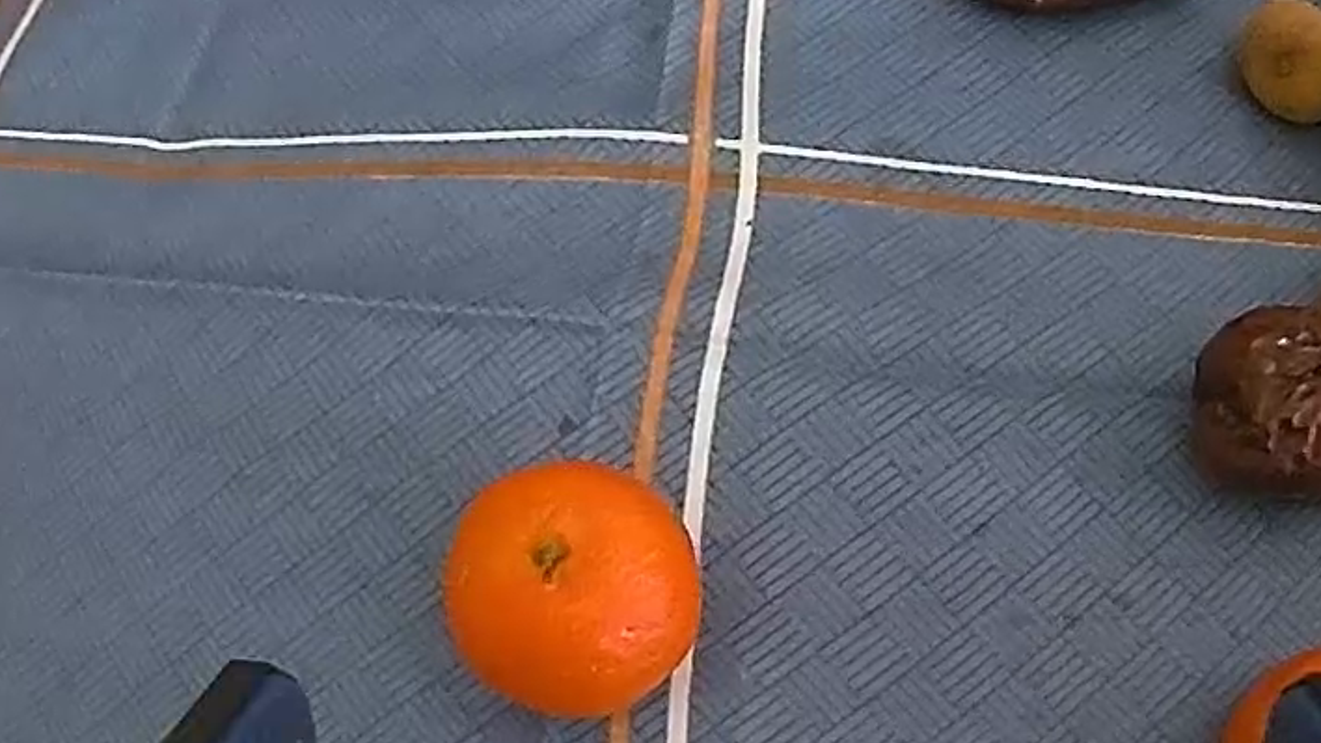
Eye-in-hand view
Q: Width of the orange near <567, 557> please.
A: around 3.8 centimetres
